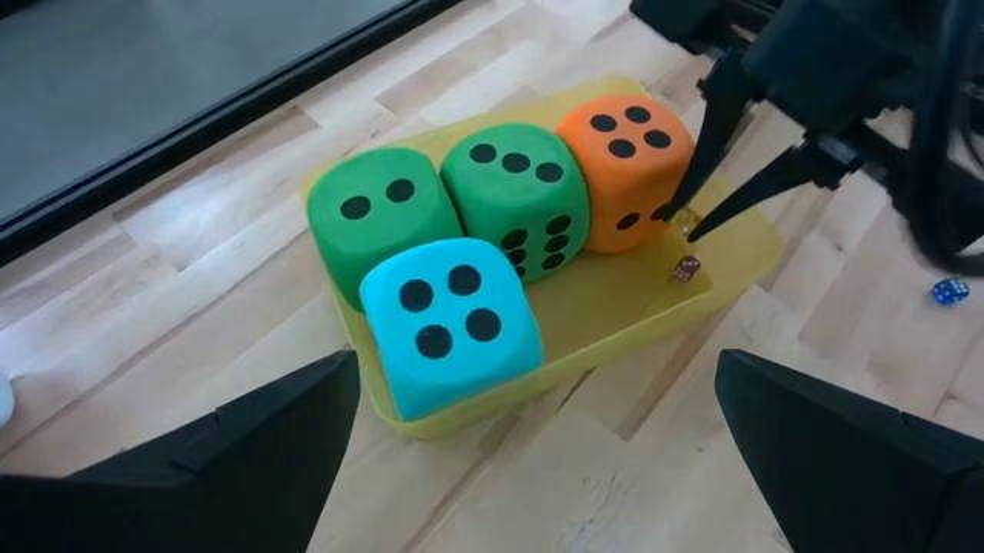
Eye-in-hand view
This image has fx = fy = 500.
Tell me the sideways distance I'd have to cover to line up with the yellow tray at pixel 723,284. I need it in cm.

15.0 cm right, roughly.

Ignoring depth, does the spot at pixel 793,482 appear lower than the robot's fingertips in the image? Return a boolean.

True.

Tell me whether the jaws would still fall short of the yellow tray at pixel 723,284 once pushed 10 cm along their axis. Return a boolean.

True

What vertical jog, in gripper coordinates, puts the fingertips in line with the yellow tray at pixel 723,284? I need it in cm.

You'd move 6.8 cm down.

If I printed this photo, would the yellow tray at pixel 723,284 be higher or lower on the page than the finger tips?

The yellow tray at pixel 723,284 is higher in the photo.

